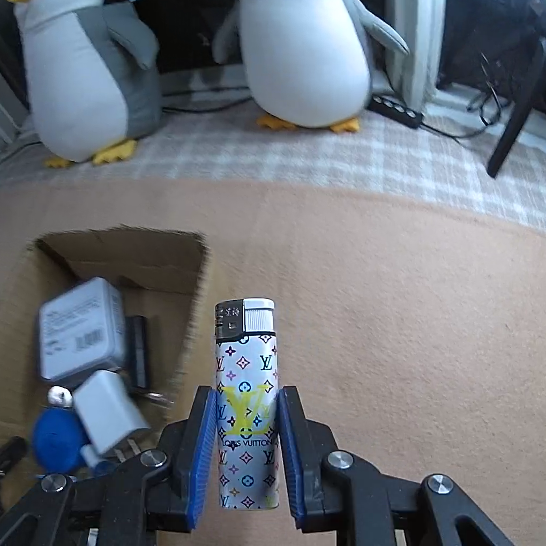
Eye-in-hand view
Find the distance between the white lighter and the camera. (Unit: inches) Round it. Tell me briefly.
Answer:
Approximately 4 inches.
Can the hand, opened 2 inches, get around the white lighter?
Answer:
Yes.
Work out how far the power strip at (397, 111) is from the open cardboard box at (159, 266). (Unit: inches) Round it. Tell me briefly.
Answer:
About 11 inches apart.
